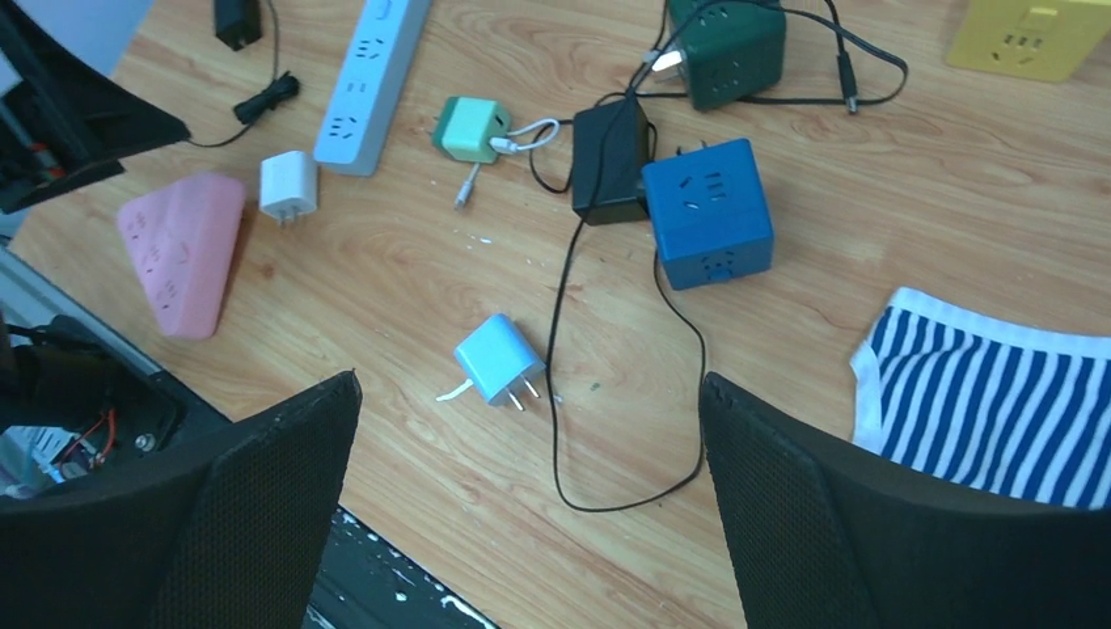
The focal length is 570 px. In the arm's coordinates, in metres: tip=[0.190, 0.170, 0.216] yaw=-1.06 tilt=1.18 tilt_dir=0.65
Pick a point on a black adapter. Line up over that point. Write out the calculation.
Black adapter: pixel (615, 203)
Going straight down, the gripper lands at: (649, 437)
Gap right in the picture ≈ -0.009 m
Gap up in the picture ≈ 0.137 m
Picture right, in the arm's axes = (cos(yaw), sin(yaw)) = (cos(-1.06), sin(-1.06)) = (0.489, -0.872)
Picture up, in the arm's axes = (-sin(yaw), cos(yaw)) = (0.872, 0.489)
Move = gap right × picture right + gap up × picture up = -0.009 × (0.489, -0.872) + 0.137 × (0.872, 0.489) = (0.115, 0.075) m
New position = tip + move = (0.190, 0.170) + (0.115, 0.075) = (0.305, 0.245) m
Length of the move = √(0.115² + 0.075²) = 0.137 m
Lined up before moving (within 0.02 m)? 0.137 ≥ 0.02, so no
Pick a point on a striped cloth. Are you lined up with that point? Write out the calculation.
Striped cloth: pixel (981, 389)
Going straight down, the gripper lands at: (649, 437)
Gap right in the picture ≈ 0.169 m
Gap up in the picture ≈ 0.020 m
Picture right, in the arm's axes = (cos(yaw), sin(yaw)) = (cos(-1.06), sin(-1.06)) = (0.489, -0.872)
Picture up, in the arm's axes = (-sin(yaw), cos(yaw)) = (0.872, 0.489)
Move = gap right × picture right + gap up × picture up = 0.169 × (0.489, -0.872) + 0.020 × (0.872, 0.489) = (0.100, -0.138) m
New position = tip + move = (0.190, 0.170) + (0.100, -0.138) = (0.290, 0.032) m
Length of the move = √(0.100² + (-0.138)²) = 0.170 m
Lined up (within 0.02 m)? 0.170 ≥ 0.02, so no
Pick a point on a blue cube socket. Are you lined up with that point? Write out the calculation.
Blue cube socket: pixel (704, 190)
Going straight down, the gripper lands at: (649, 437)
Gap right in the picture ≈ 0.044 m
Gap up in the picture ≈ 0.123 m
Picture right, in the arm's axes = (cos(yaw), sin(yaw)) = (cos(-1.06), sin(-1.06)) = (0.489, -0.872)
Picture up, in the arm's axes = (-sin(yaw), cos(yaw)) = (0.872, 0.489)
Move = gap right × picture right + gap up × picture up = 0.044 × (0.489, -0.872) + 0.123 × (0.872, 0.489) = (0.129, 0.022) m
New position = tip + move = (0.190, 0.170) + (0.129, 0.022) = (0.319, 0.192) m
Length of the move = √(0.129² + 0.022²) = 0.131 m
Lined up (within 0.02 m)? 0.131 ≥ 0.02, so no
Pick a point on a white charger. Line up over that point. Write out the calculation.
White charger: pixel (287, 177)
Going straight down, the gripper lands at: (649, 437)
Gap right in the picture ≈ -0.272 m
Gap up in the picture ≈ 0.203 m
Picture right, in the arm's axes = (cos(yaw), sin(yaw)) = (cos(-1.06), sin(-1.06)) = (0.489, -0.872)
Picture up, in the arm's axes = (-sin(yaw), cos(yaw)) = (0.872, 0.489)
Move = gap right × picture right + gap up × picture up = -0.272 × (0.489, -0.872) + 0.203 × (0.872, 0.489) = (0.044, 0.336) m
New position = tip + move = (0.190, 0.170) + (0.044, 0.336) = (0.234, 0.506) m
Length of the move = √(0.044² + 0.336²) = 0.339 m
Lined up before moving (within 0.02 m)? 0.339 ≥ 0.02, so no
